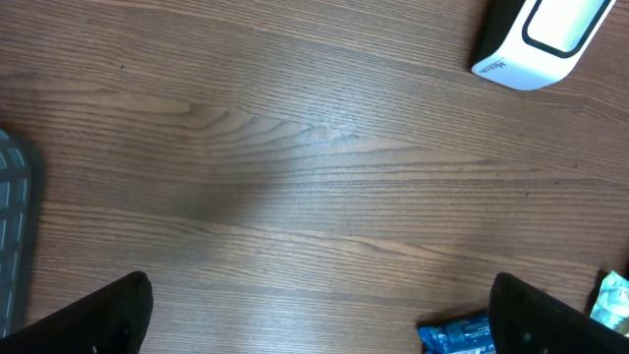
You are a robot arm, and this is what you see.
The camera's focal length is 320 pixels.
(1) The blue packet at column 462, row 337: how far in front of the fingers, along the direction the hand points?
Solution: 20.4 centimetres or so.
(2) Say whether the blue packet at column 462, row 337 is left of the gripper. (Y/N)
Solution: N
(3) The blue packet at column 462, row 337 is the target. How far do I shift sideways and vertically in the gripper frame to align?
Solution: Move 18.7 centimetres to the right and 28.9 centimetres down.
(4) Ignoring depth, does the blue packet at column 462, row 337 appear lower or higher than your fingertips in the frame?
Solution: In the frame, the blue packet at column 462, row 337 appears lower than the fingertips.
